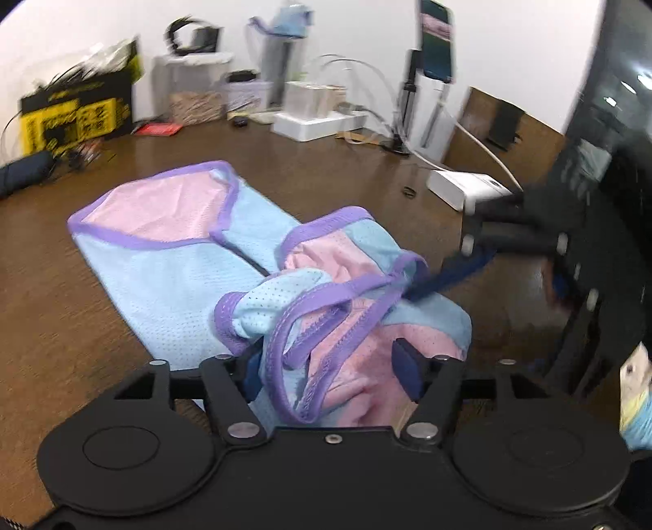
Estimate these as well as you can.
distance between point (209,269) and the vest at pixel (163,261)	0.038 metres
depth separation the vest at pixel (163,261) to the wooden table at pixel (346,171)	0.196 metres
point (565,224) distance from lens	0.154 metres
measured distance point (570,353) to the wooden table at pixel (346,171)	0.342 metres
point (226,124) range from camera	0.456 metres
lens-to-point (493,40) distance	0.822 metres
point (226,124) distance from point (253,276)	0.375 metres
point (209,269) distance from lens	0.203 metres
